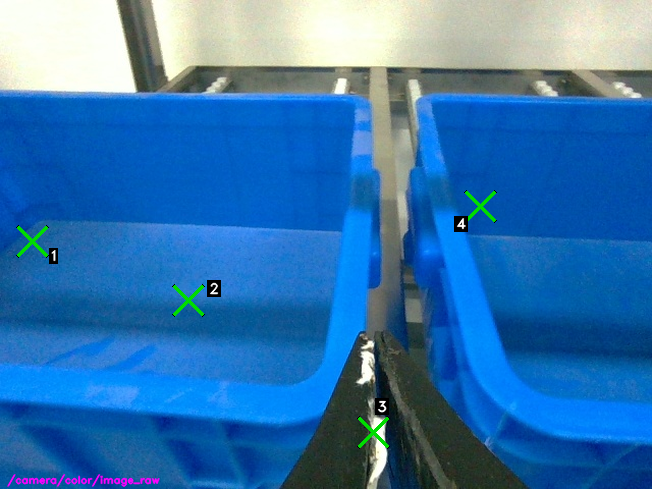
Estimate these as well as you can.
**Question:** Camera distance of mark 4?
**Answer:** That's 44 centimetres.

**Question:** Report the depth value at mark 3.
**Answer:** Around 7 centimetres.

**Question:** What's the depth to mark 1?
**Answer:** I'd estimate 47 centimetres.

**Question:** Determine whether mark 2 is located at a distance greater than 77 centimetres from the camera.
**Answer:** nope

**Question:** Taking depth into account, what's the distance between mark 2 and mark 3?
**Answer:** The distance is about 37 centimetres.

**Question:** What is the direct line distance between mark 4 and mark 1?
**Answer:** Straight line: 51 centimetres.

